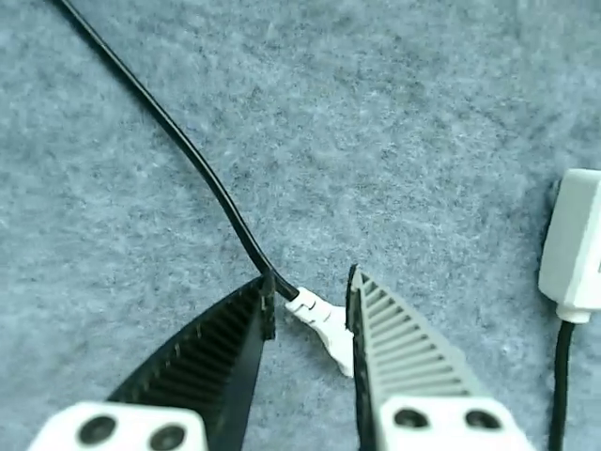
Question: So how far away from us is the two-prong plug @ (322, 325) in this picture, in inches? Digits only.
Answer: 5.8

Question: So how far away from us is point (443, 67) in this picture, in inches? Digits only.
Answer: 5.9

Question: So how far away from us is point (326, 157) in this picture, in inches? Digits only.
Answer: 6.0

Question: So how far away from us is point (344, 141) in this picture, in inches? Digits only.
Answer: 6.0

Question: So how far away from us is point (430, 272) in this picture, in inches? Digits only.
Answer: 6.4

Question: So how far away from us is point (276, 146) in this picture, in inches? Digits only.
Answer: 5.9

